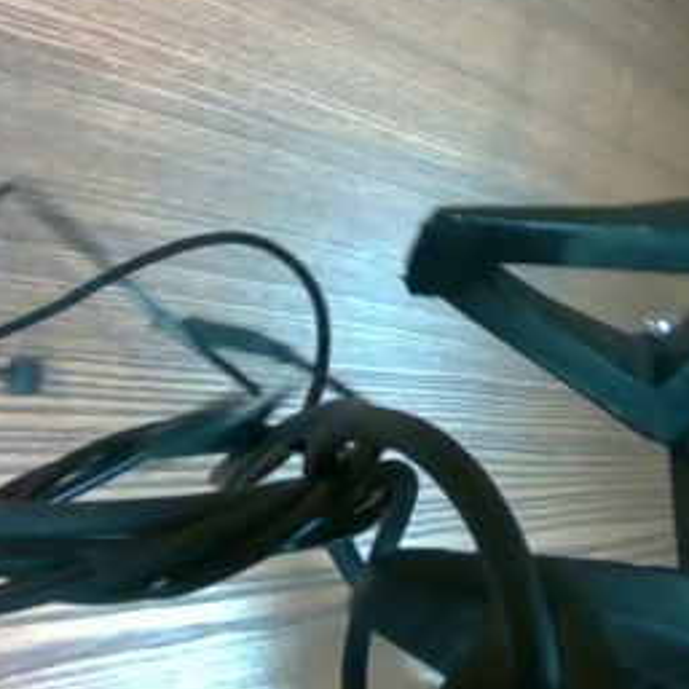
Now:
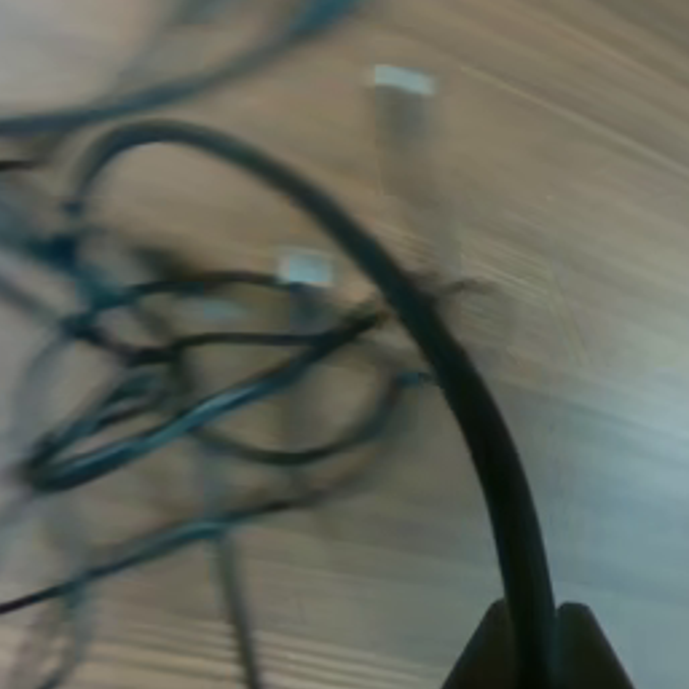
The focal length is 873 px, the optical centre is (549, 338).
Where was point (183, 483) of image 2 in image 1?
out of view
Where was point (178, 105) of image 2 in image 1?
out of view
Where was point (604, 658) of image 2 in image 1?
on the gripper
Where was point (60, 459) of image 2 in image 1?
out of view
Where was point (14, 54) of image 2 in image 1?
out of view
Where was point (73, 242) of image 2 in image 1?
out of view
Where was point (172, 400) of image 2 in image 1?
out of view
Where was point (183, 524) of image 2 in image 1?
out of view
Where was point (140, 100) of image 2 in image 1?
out of view
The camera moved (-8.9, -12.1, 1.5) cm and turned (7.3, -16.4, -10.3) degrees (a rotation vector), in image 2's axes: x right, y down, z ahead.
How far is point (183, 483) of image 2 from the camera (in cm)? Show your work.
Match in image 1: out of view, so can't triangulate
Estimated depth ≈ 30.5 cm
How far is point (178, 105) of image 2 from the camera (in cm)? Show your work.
Match in image 1: out of view, so can't triangulate
Estimated depth ≈ 28.0 cm
